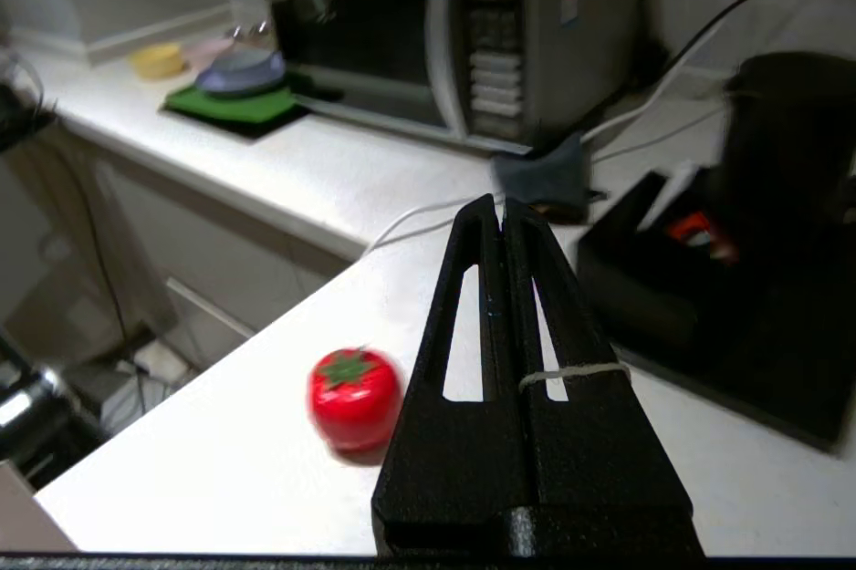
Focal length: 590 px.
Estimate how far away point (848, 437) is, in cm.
43.9
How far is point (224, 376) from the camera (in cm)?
53.8
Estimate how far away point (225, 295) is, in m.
1.162
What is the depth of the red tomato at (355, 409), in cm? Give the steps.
Actual size: about 7.5 cm
Opposite edges: (351, 349), (359, 450)
Size in pixels = sqrt((359 - 351)^2 + (450 - 349)^2) = 101 px
Depth = focal length * actual size / size in pixels = 590 * 7.5 / 101 = 43.8 cm
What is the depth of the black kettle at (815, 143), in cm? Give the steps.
Actual size: about 18.0 cm
Opposite edges: (804, 246), (825, 55)
Size in pixels = sqrt((825 - 804)^2 + (246 - 55)^2) = 192 px
Depth = focal length * actual size / size in pixels = 590 * 18.0 / 192 = 55.3 cm
